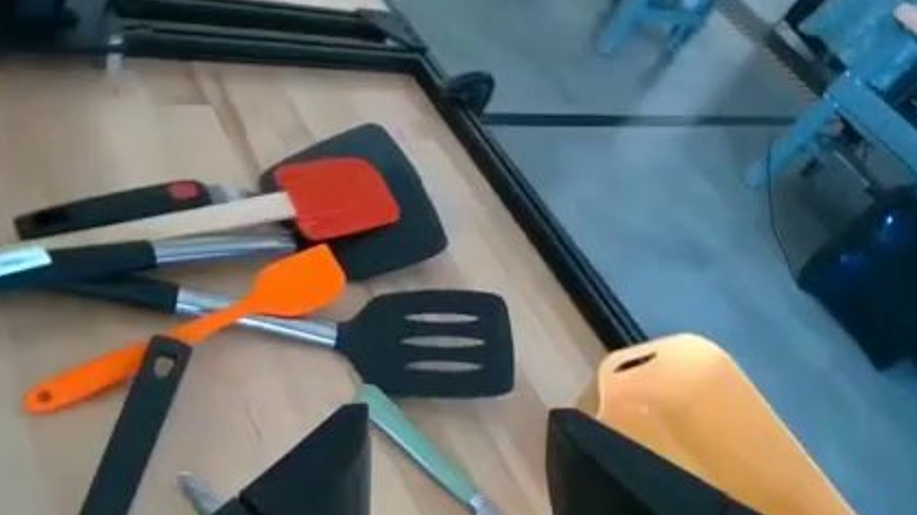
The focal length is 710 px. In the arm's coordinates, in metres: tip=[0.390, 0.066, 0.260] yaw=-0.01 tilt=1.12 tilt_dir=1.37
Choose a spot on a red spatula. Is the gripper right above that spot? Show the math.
Red spatula: at (341, 199)
Spot straight below the gripper: below the picture
Offset right in the picture ≈ 0.033 m
Offset up in the picture ≈ 0.353 m
Picture right, in the arm's axes = (cos(yaw), sin(yaw)) = (cos(-0.01), sin(-0.01)) = (1.000, -0.010)
Picture up, in the arm's axes = (-sin(yaw), cos(yaw)) = (0.010, 1.000)
Move = offset right * picture right + offset up * picture up = 0.033 * (1.000, -0.010) + 0.353 * (0.010, 1.000) = (0.037, 0.353) m
New position = tip + move = (0.390, 0.066) + (0.037, 0.353) = (0.427, 0.419) m
Length of the move = sqrt(0.037^2 + 0.353^2) = 0.355 m
Lined up (within 0.02 m)? 0.355 >= 0.02, so no
